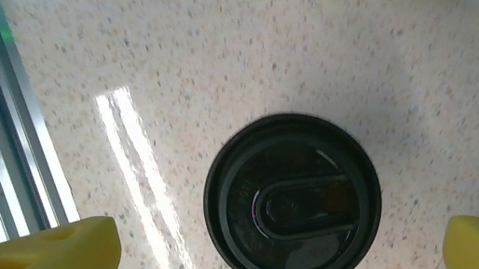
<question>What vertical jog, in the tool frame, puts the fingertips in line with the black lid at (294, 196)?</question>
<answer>The gripper should go 4.6 cm down.</answer>
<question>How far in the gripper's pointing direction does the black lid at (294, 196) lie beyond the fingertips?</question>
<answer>6.6 cm or so.</answer>
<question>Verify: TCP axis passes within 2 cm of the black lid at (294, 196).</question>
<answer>no</answer>
